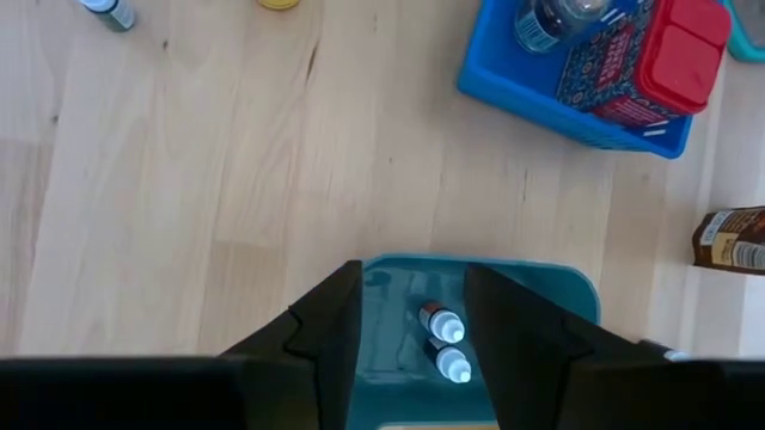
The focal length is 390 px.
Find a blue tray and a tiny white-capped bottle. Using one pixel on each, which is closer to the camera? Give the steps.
Blue tray: pixel (530, 73), depth: about 28.3 cm
Tiny white-capped bottle: pixel (439, 320), depth: about 23.5 cm
Comparison: 23.5 < 28.3
Closer to the camera: tiny white-capped bottle
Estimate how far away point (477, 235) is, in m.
0.276
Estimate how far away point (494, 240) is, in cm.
27.9
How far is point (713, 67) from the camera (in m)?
0.213
